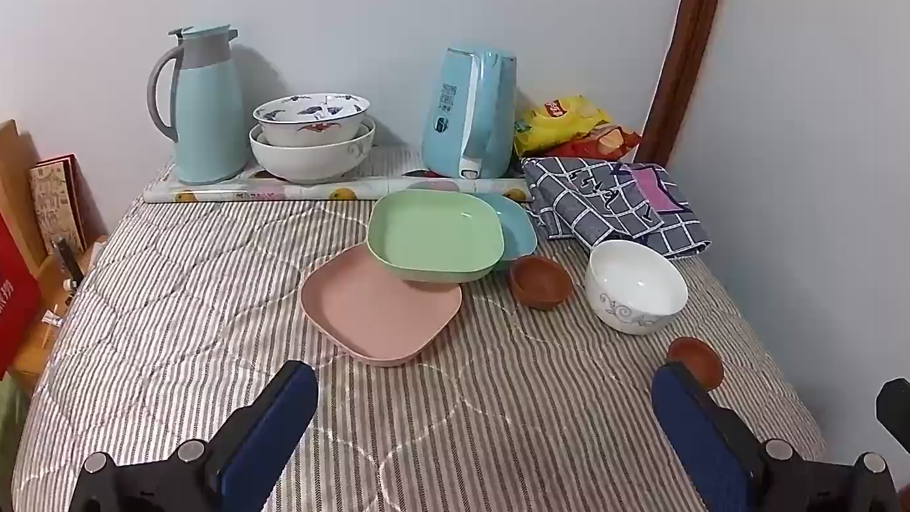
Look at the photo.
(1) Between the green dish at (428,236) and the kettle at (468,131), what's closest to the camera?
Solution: green dish
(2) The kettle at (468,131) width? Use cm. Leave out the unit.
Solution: 12.8
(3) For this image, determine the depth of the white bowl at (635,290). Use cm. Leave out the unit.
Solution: 45.3
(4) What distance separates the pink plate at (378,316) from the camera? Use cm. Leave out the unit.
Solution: 38.6
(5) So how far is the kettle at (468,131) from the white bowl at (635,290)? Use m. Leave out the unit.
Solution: 0.309
